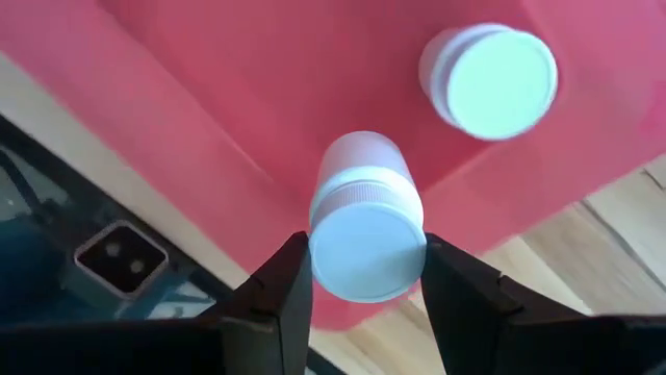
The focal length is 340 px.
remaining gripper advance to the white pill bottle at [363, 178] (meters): 0.007
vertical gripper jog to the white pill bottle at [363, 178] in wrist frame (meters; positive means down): -0.020
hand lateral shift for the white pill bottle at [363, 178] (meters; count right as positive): -0.002
